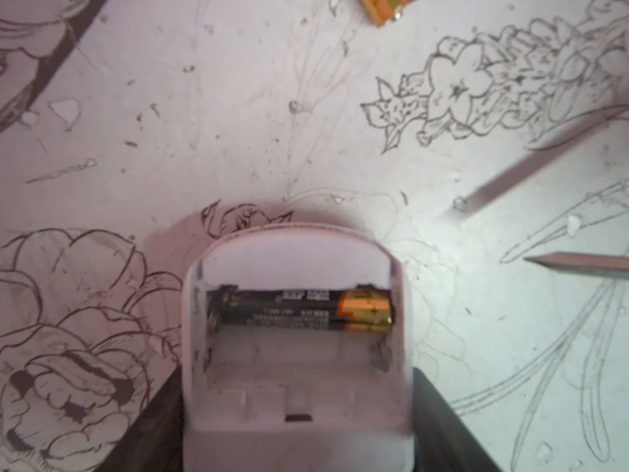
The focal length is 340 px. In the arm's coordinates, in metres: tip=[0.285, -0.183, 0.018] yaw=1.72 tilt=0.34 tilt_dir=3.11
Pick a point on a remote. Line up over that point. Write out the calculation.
Remote: pixel (297, 426)
Where the gripper would land: (294, 390)
Offset right in the picture ≈ 0.000 m
Offset up in the picture ≈ 0.002 m
Picture right, in the arm's axes = (cos(yaw), sin(yaw)) = (cos(1.72), sin(1.72)) = (-0.149, 0.989)
Picture up, in the arm's axes = (-sin(yaw), cos(yaw)) = (-0.989, -0.149)
Move = offset right × picture right + offset up × picture up = 0.000 × (-0.149, 0.989) + 0.002 × (-0.989, -0.149) = (-0.002, 0.000) m
New position = tip + move = (0.285, -0.183) + (-0.002, 0.000) = (0.283, -0.183) m
Length of the move = √((-0.002)² + 0.000²) = 0.002 m
Already lined up (within 0.02 m)? 0.002 < 0.02, so yes
